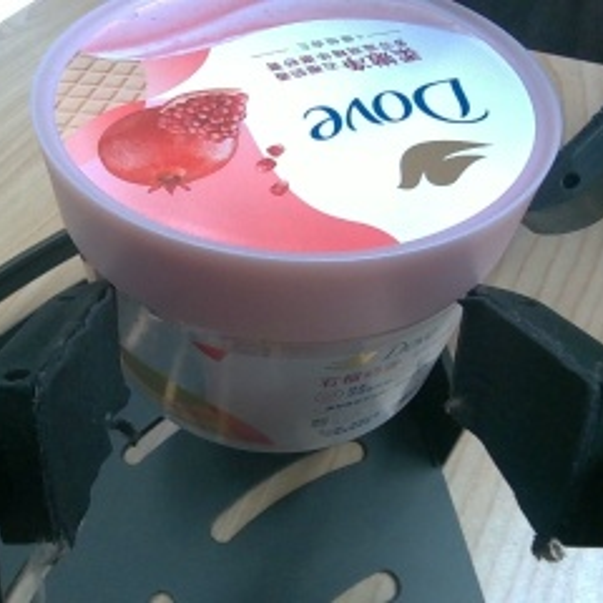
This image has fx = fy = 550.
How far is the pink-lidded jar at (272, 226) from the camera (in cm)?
8.2
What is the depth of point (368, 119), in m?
0.085
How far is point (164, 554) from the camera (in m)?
0.167
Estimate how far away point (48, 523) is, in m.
0.072
